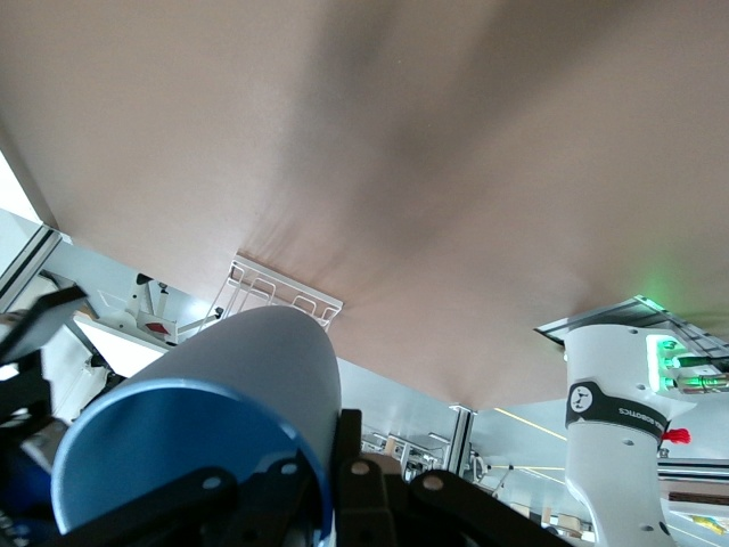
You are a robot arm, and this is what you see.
At which pixel can you see a rack, and how far away, in cm? Answer: (278, 293), 92 cm
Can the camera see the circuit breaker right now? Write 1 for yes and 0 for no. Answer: 0
From the camera, how far is point (457, 271)? Round it. Tell me briefly. Answer: Estimated at 66 cm.
